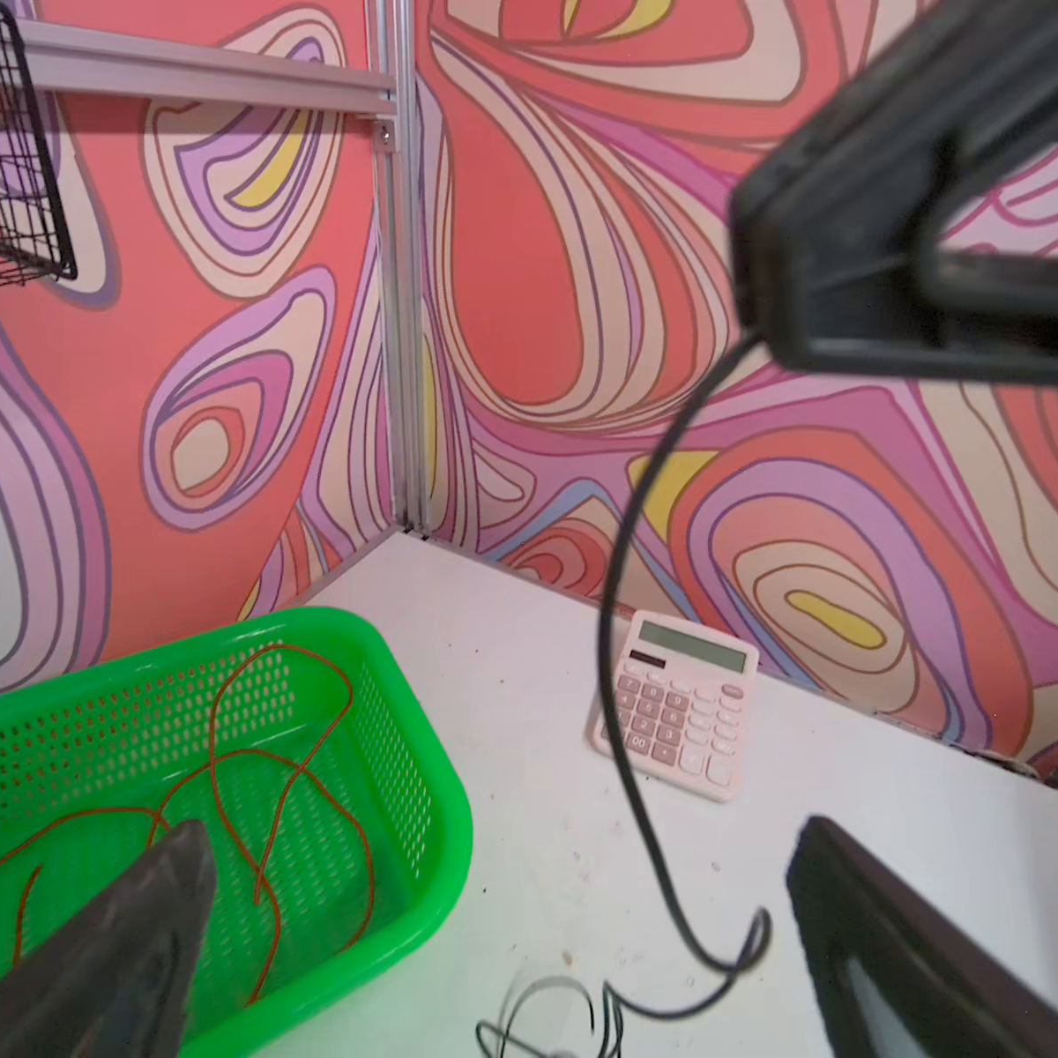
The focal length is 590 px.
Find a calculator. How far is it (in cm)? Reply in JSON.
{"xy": [681, 666], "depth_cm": 55.0}
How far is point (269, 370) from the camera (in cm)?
57.6
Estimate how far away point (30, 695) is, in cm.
40.5
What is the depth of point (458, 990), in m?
0.359
